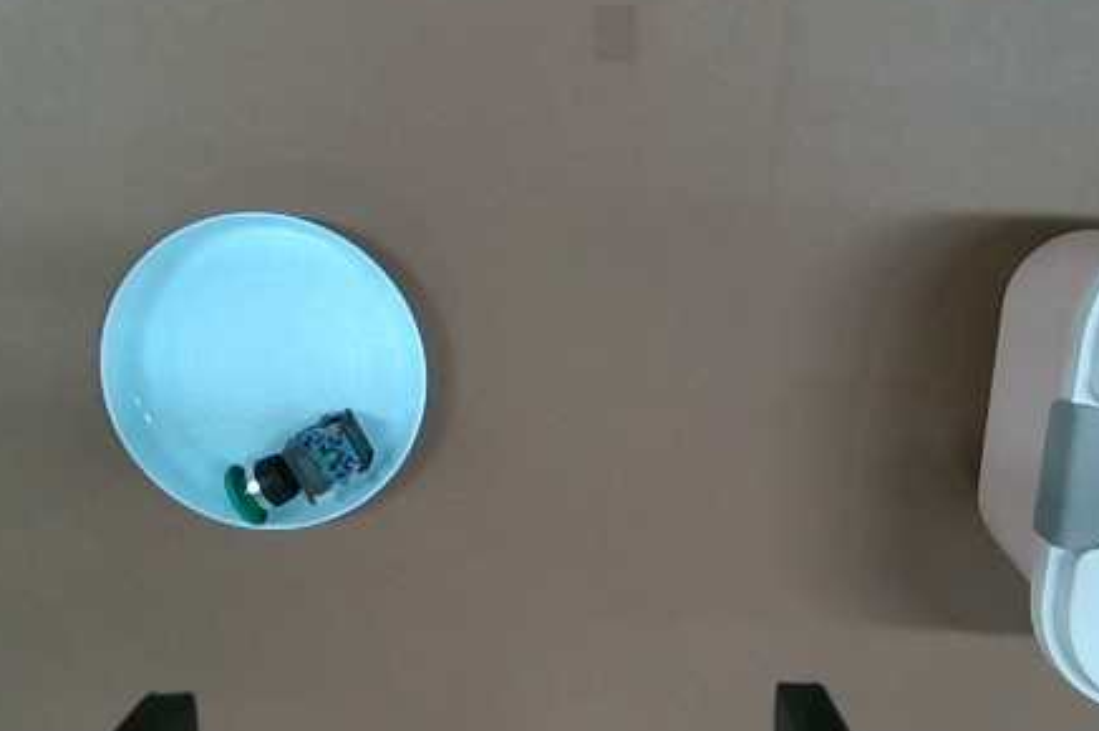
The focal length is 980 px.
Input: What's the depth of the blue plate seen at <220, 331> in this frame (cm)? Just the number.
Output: 56.4
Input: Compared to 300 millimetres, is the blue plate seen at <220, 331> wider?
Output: No
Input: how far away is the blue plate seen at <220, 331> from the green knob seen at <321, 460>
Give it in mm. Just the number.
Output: 96
